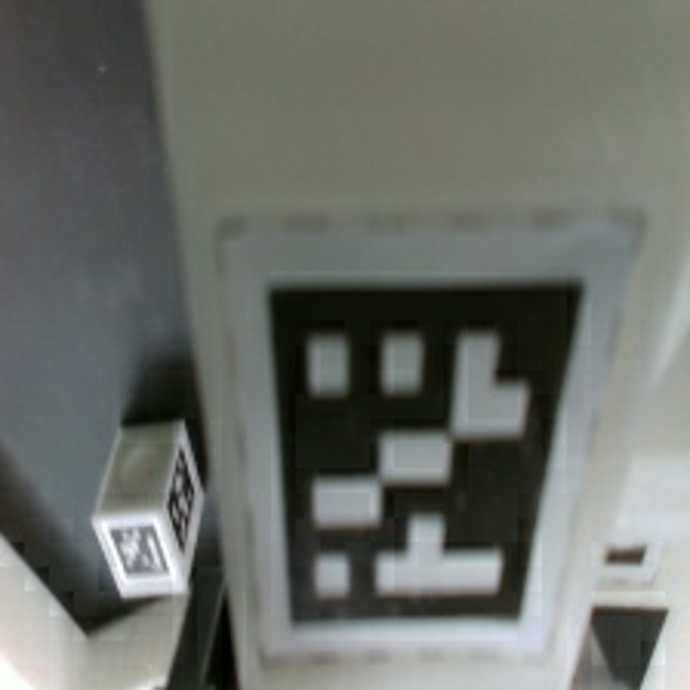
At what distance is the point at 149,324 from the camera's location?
20.1 cm

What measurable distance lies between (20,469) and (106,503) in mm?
67

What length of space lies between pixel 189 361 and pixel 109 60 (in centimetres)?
7.5

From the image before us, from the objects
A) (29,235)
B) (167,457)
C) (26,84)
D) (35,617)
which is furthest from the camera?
(35,617)

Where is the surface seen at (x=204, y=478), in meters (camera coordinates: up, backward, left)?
(-0.038, -0.235, 0.070)

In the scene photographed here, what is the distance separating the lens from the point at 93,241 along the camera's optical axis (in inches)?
7.35

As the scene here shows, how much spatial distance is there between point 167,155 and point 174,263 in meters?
0.026

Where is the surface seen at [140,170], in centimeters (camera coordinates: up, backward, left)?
(3.4, -17.5, 7.5)

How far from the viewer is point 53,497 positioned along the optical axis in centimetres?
24.3

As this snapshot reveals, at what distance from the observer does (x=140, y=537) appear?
0.203 meters

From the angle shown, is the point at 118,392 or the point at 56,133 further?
the point at 118,392

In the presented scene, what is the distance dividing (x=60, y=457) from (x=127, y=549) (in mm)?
54

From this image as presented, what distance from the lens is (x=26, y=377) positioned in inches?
8.42

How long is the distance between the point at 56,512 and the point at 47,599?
0.143 ft

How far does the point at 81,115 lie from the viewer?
0.550ft

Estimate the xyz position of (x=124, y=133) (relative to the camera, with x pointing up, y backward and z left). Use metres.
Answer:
(0.040, -0.170, 0.078)

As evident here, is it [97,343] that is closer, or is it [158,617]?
[97,343]

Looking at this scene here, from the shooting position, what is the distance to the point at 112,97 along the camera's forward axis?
16.5cm

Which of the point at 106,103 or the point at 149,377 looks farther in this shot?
the point at 149,377

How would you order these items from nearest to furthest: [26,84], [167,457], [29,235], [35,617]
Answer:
[26,84] → [29,235] → [167,457] → [35,617]

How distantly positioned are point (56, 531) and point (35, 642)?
1.53 inches

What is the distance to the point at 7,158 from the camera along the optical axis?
0.175 metres

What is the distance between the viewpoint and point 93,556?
0.259 metres
